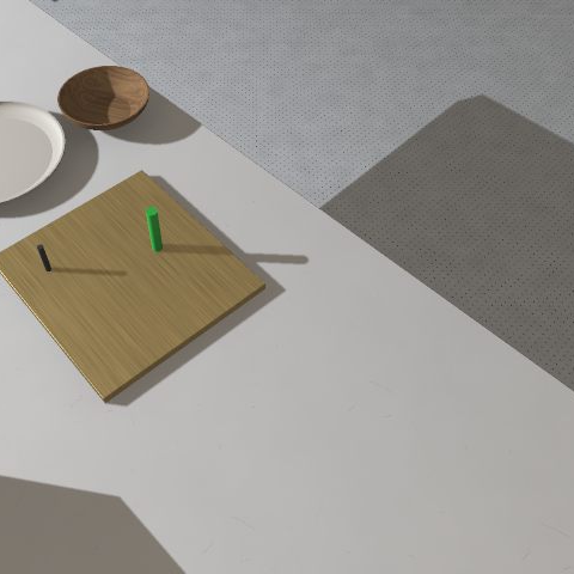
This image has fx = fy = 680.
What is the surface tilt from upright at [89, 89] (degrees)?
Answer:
50°
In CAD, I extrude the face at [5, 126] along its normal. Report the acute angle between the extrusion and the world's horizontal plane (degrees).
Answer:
90°
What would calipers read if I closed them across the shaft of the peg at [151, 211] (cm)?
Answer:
1.0 centimetres
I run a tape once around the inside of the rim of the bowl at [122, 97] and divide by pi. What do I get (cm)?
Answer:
9.6 centimetres
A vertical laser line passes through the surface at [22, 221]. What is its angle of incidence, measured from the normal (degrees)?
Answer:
0°
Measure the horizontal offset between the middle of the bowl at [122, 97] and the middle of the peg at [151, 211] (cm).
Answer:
20.9 centimetres
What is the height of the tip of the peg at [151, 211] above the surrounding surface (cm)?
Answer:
5.1 centimetres
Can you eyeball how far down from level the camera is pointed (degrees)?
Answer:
54°
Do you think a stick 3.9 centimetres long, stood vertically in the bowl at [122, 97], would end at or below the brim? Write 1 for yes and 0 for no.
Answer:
0
